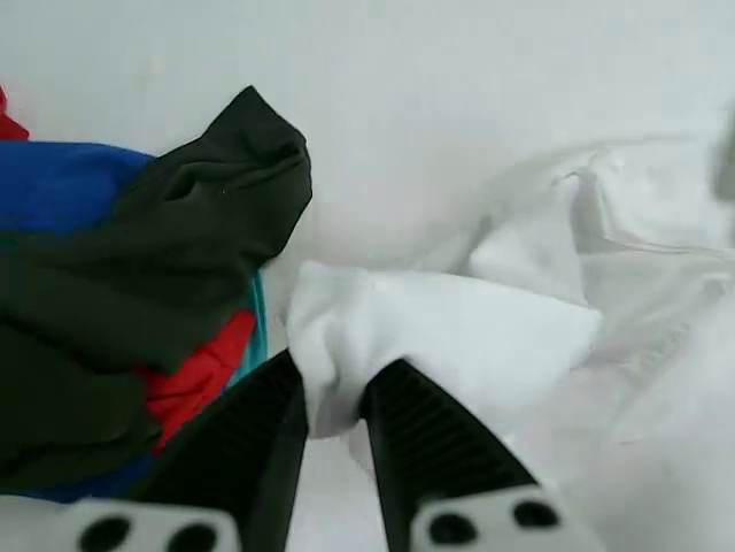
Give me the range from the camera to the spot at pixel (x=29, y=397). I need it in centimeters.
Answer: Somewhere near 19.7cm.
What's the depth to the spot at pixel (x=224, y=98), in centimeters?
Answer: I'd say 33.6cm.
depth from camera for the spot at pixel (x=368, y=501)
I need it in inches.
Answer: 11.3in from the camera.
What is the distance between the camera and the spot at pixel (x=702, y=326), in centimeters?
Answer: Roughly 28.5cm.
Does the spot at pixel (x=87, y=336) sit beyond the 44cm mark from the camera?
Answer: no
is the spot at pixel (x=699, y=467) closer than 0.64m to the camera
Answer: yes
